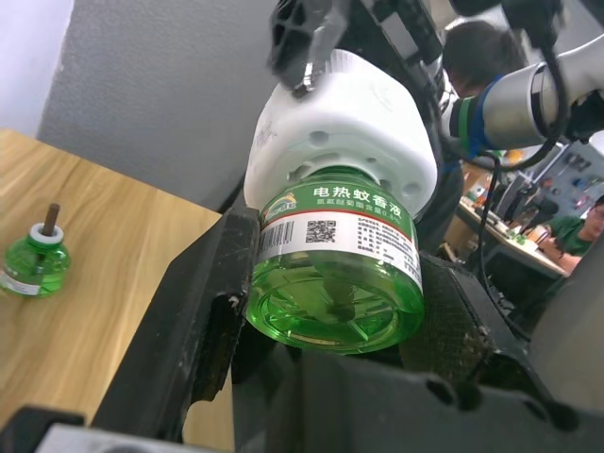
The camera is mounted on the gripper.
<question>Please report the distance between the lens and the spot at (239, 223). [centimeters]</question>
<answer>I'd say 8.0 cm.</answer>
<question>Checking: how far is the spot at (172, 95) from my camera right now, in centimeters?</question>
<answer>The camera is 66.1 cm from the spot at (172, 95).</answer>
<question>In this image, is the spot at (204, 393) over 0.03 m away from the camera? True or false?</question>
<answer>True</answer>
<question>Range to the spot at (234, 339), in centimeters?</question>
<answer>6.8 cm or so.</answer>
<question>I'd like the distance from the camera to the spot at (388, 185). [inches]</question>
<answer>The camera is 4.1 in from the spot at (388, 185).</answer>
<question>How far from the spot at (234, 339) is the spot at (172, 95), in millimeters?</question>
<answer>The distance is about 683 mm.</answer>
